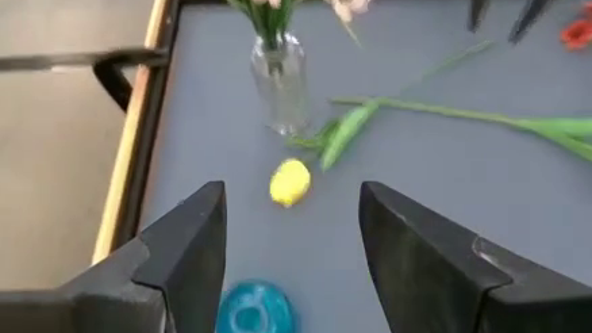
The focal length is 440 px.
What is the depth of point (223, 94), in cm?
54.2
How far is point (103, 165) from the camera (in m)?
1.485
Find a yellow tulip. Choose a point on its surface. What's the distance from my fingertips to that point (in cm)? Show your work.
Where the fingertips would meet: at (293, 204), depth ≈ 11.0 cm
Yellow tulip: at (292, 178), depth ≈ 45.1 cm
Ahead = object depth − fingertip depth = 45.1 − 11.0 = 34.1 cm
Right of the fingertips ≈ 3.0 cm
Down from the fingertips ≈ 3.3 cm
Straight-line distance = √(ahead² + right² + down²) = √(34.1² + 3.0² + 3.3²) = 34.4 cm
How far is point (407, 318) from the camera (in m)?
0.081
